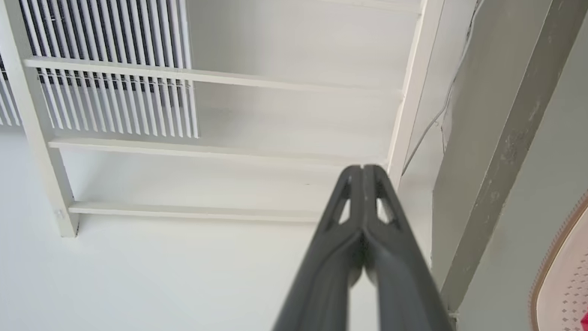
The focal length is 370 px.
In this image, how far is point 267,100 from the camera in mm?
1097

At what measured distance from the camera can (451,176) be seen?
945 millimetres

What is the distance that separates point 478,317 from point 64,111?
113.3cm

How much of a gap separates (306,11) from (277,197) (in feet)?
1.71

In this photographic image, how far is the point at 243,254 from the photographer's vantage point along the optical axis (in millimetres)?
1056

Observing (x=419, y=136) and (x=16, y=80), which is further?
(x=419, y=136)

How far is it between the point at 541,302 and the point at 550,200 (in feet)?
0.81

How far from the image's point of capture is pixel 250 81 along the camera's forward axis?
32.27 inches

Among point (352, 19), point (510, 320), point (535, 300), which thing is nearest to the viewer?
point (535, 300)

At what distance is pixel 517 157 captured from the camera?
0.73 metres

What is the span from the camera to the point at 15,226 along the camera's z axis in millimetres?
1063

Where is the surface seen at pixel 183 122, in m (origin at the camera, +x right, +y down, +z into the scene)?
(-0.266, -0.107, 0.949)

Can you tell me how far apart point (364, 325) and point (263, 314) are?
0.27 metres

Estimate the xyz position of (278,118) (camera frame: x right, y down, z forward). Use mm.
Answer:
(-41, -143, 1127)

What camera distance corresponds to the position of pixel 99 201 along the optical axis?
1069mm

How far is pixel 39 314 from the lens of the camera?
101.7cm

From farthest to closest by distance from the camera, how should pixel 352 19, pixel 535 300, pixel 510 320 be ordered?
pixel 352 19 → pixel 510 320 → pixel 535 300

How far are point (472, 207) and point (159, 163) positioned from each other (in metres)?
0.84

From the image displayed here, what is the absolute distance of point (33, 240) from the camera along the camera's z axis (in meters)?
1.06

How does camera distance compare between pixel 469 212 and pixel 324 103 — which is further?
pixel 324 103

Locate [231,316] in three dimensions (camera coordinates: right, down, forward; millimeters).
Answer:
(-160, 399, 1029)

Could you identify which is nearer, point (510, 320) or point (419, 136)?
point (510, 320)

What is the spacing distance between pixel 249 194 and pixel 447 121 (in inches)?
23.97
